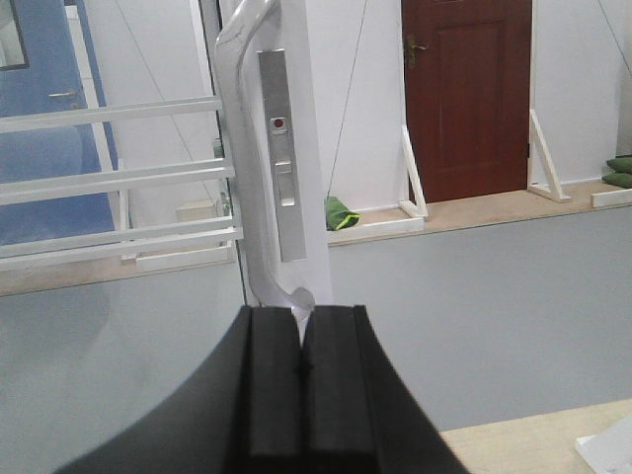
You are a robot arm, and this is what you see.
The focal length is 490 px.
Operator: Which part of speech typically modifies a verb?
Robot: An adverb
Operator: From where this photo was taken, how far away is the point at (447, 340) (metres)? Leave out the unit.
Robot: 1.80
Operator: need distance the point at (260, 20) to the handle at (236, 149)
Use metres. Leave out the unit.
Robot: 0.11
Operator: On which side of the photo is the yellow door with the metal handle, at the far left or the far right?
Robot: The door at the far left is blue, not yellow
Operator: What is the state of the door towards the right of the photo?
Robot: The door is shut.
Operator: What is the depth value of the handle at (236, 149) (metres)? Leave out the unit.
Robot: 0.43
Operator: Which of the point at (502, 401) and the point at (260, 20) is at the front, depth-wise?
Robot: point at (260, 20)
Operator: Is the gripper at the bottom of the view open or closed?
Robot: Closed, or very nearly so
